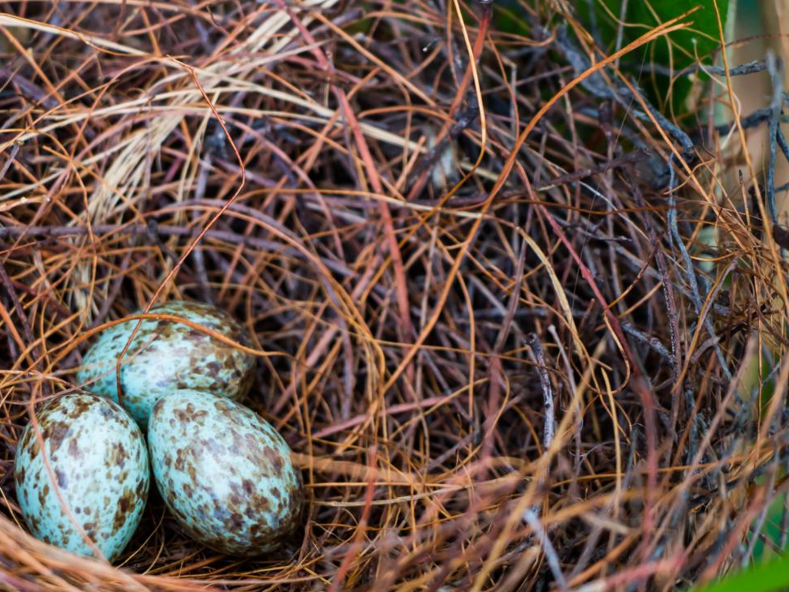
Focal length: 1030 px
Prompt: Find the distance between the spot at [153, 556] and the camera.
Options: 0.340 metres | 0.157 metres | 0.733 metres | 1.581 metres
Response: 0.157 metres

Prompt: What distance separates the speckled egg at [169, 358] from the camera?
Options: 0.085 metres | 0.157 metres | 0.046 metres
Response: 0.157 metres

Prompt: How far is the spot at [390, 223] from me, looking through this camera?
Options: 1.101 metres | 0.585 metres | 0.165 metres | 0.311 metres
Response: 0.165 metres

